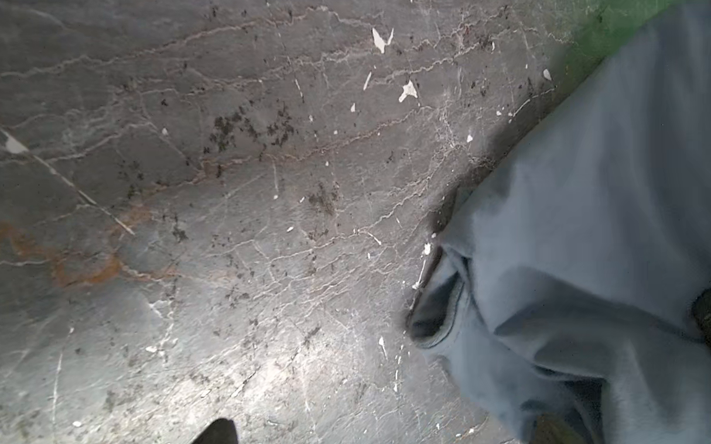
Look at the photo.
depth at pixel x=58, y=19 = 5 inches.
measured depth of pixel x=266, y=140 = 6 inches.
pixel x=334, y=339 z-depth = 7 inches.
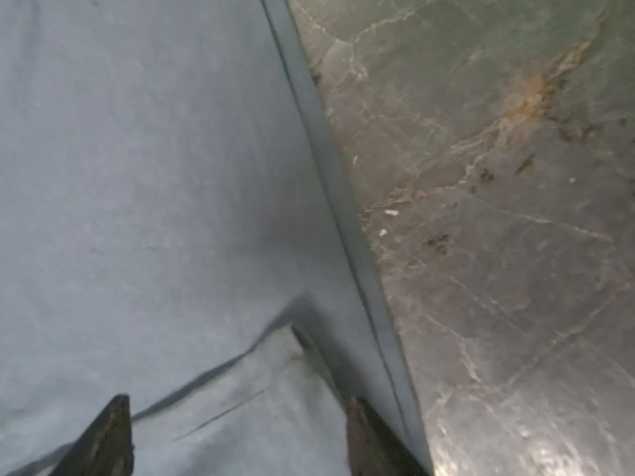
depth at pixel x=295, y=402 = 6 inches.
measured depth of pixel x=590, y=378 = 5 inches.
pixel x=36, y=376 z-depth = 6 inches.
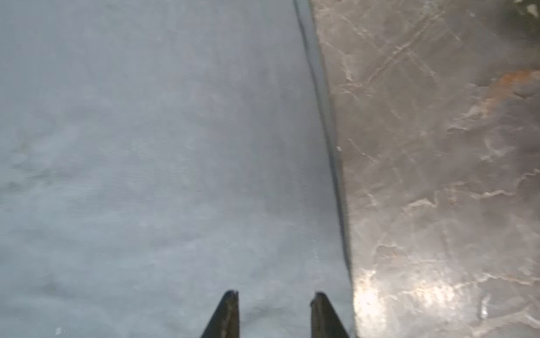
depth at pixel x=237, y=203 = 7 inches.
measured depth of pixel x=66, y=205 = 8 inches.
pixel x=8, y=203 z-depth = 8 inches.
